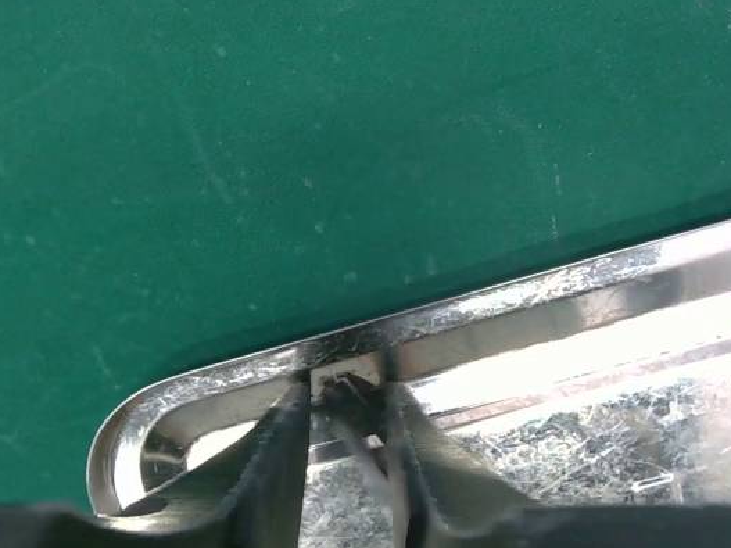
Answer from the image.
Straight-line distance, the surface at (666, 376) to the surface at (308, 230)?
a. 57mm b. 105mm
=> b
Can you tell how far the surface at (50, 174) is from the camera?
a. 237mm b. 643mm c. 390mm d. 144mm
=> d
How far does the camera sit from the surface at (129, 251)?
a. 69mm b. 146mm
=> b
How much distance separates the camera from the surface at (192, 192)?
a. 247mm b. 142mm
=> b
Checking: how far is the surface at (666, 376) from my camera right now?
a. 38mm b. 144mm c. 74mm
=> b
Depth reading at the surface at (702, 178)?
a. 135mm b. 197mm
=> a
